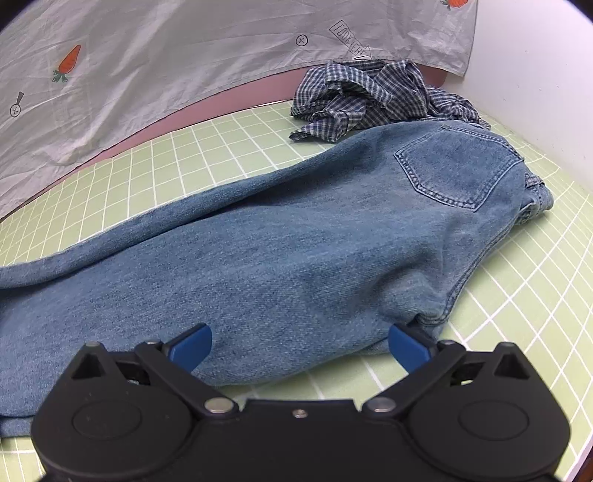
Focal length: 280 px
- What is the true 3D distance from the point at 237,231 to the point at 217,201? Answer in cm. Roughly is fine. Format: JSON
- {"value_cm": 4}
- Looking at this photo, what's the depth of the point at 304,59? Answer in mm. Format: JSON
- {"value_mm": 462}
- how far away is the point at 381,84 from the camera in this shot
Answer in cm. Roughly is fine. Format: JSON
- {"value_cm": 37}
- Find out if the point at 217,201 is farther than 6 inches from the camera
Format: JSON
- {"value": true}
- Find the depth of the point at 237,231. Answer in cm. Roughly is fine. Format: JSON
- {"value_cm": 22}
